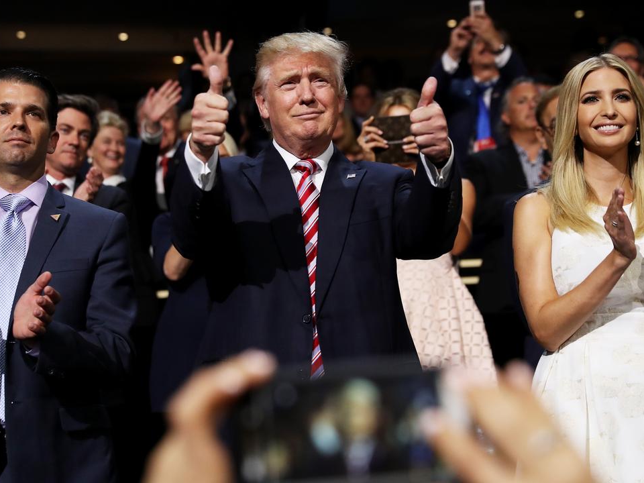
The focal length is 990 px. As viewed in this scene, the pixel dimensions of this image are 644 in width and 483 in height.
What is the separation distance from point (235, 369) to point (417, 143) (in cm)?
162

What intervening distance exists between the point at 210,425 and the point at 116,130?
4.72 metres

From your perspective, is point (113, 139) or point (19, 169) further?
point (113, 139)

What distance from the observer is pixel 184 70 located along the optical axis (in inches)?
221

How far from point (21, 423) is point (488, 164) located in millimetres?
2883

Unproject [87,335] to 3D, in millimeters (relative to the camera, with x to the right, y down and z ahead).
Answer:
(-620, 249, 2624)

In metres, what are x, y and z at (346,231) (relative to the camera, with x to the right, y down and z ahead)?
(0.06, -0.03, 2.55)

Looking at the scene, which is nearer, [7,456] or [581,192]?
[7,456]

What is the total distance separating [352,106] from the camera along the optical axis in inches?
301

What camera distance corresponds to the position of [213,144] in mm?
2284

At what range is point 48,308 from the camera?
237cm

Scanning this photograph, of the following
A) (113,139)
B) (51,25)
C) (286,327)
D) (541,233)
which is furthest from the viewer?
(51,25)

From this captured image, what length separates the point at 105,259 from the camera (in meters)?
2.78

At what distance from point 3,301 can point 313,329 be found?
85 cm

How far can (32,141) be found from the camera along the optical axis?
9.21ft

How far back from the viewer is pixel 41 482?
2511mm

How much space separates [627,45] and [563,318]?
387 cm

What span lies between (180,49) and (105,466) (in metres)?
8.60

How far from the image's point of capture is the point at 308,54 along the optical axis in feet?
8.63

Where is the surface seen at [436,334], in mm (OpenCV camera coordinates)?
(435, 353, 3771)

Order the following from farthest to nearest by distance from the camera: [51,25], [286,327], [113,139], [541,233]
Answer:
[51,25] → [113,139] → [541,233] → [286,327]

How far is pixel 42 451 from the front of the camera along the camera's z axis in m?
2.51

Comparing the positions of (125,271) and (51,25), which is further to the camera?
(51,25)
